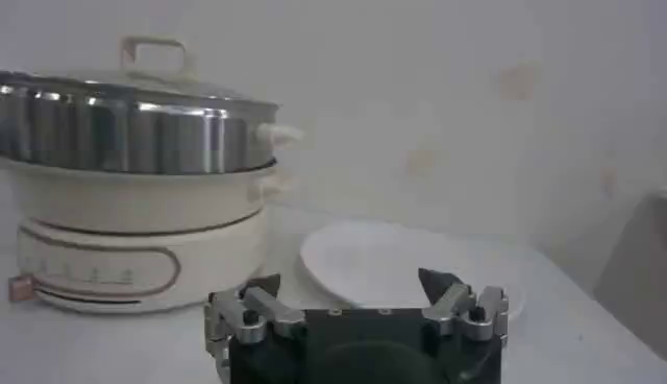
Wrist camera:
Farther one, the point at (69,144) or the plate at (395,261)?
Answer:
Looks like the plate at (395,261).
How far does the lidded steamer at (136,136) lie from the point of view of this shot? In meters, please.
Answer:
Its depth is about 0.295 metres.
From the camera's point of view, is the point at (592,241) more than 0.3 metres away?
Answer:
Yep.
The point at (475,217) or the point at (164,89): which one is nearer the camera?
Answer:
the point at (164,89)
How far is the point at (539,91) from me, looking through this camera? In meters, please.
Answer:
That's 0.636 metres.
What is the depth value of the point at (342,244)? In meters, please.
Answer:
0.558 metres.
